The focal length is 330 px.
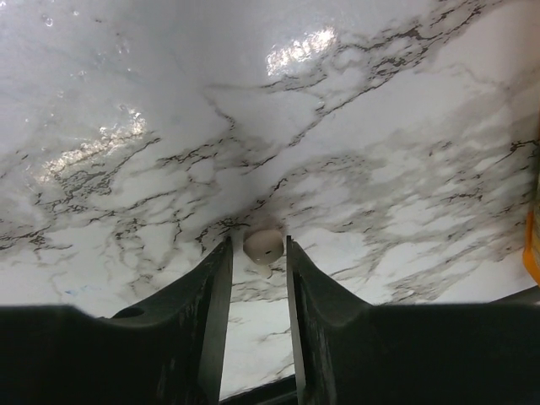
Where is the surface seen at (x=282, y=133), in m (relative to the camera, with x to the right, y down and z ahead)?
(0.004, -0.026, 0.122)

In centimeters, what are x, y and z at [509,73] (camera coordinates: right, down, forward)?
(9.0, -5.0, 12.4)

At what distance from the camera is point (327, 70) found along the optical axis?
0.111m

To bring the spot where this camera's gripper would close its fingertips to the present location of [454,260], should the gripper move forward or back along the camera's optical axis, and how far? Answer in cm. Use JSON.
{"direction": "forward", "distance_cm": 4.5}

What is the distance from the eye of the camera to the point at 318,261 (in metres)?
0.170

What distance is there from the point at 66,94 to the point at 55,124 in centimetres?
1.1

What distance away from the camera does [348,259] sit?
0.175 meters

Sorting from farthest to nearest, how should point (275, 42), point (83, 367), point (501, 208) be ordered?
1. point (501, 208)
2. point (275, 42)
3. point (83, 367)

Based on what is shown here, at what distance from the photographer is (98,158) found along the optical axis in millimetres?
114

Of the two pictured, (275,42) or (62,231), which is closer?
(275,42)

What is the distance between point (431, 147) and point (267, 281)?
0.330 feet

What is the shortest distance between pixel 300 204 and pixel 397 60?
0.218ft

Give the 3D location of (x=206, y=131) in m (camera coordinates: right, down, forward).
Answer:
(-0.023, -0.025, 0.116)

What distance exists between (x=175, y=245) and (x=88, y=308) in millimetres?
58

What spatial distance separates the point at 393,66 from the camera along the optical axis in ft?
0.374

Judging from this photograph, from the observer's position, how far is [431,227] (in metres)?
0.171

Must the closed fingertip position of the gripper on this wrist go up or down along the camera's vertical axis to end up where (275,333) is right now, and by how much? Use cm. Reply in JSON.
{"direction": "down", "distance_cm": 6.1}

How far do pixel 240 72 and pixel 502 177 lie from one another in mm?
136

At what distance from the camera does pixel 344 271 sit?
18.0 centimetres

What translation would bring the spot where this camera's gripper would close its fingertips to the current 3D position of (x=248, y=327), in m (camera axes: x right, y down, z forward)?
(-0.008, 0.053, 0.046)

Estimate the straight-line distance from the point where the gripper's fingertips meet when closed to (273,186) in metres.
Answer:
0.031

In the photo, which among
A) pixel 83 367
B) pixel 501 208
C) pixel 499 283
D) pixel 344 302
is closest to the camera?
pixel 83 367

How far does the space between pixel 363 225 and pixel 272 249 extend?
4.6 centimetres

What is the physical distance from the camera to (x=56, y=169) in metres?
0.113

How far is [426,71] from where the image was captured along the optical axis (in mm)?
118

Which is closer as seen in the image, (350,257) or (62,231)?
(62,231)

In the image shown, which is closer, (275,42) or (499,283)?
(275,42)
